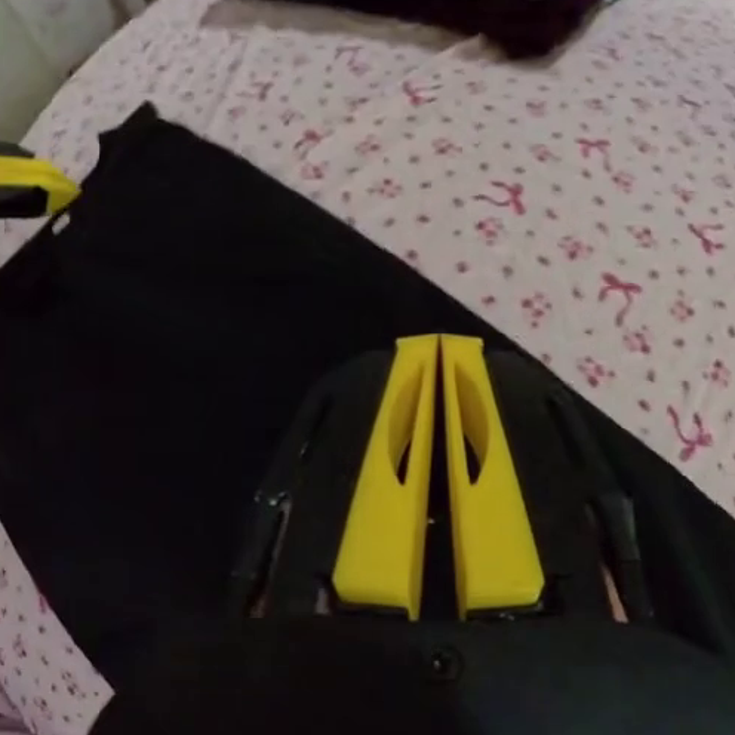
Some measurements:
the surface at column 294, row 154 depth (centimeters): 31.1
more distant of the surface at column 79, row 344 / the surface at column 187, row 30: surface at column 187, row 30
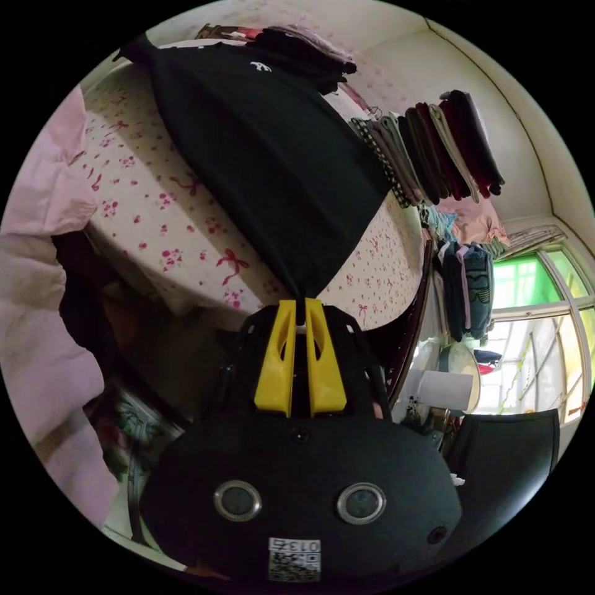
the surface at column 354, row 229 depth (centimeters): 31.9
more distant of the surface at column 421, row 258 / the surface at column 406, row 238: surface at column 421, row 258
